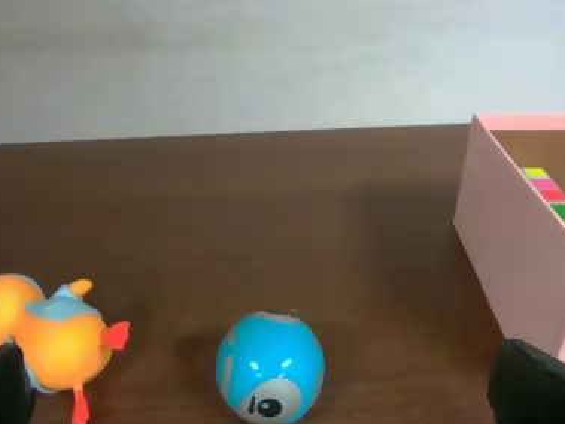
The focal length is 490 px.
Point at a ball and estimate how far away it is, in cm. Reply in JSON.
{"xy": [269, 351], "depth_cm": 24.4}
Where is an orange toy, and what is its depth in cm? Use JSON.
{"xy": [57, 329], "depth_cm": 27.3}
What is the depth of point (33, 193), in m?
0.513
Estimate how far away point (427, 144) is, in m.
0.574
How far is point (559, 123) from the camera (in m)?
0.375
